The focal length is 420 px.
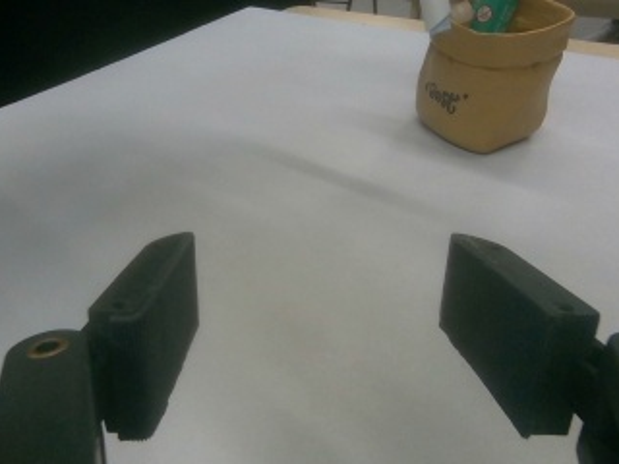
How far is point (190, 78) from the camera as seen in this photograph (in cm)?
42.2

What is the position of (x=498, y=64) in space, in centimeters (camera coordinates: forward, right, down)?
(24.5, 10.6, -9.5)

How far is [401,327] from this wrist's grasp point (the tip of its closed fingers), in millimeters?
96

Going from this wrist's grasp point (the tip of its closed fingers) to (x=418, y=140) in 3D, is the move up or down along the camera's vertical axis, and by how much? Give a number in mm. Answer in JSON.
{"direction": "up", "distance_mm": 75}

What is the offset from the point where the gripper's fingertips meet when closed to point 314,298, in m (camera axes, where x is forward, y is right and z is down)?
(0.095, 0.001, 0.024)

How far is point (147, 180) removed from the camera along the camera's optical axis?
292 mm

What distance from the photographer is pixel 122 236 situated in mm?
250

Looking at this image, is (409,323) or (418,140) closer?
(409,323)

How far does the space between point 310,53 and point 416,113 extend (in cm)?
18.0

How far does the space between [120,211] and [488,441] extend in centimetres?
23.8

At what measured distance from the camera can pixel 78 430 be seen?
4.7 centimetres

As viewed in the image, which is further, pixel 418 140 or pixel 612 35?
pixel 612 35

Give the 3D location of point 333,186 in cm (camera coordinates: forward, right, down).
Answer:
(27.3, 1.5, -2.9)

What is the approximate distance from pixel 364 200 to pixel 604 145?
16.4cm

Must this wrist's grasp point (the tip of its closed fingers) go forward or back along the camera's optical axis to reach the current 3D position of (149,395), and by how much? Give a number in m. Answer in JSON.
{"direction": "back", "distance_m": 0.044}

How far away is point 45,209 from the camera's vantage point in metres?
0.275

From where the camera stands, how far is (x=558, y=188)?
25.7 centimetres

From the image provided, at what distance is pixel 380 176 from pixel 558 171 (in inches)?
4.24

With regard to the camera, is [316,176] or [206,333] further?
[316,176]

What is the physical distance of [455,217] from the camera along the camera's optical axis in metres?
0.245

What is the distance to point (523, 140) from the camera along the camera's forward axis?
0.973 ft

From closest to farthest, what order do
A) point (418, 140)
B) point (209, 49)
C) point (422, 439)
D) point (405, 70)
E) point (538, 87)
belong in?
point (422, 439), point (538, 87), point (418, 140), point (405, 70), point (209, 49)

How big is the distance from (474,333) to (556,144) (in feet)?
0.822

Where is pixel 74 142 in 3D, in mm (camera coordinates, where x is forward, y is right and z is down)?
(341, -199, -76)

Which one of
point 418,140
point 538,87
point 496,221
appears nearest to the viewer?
point 496,221

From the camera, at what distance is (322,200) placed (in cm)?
26.4

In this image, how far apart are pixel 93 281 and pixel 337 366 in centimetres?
14.2
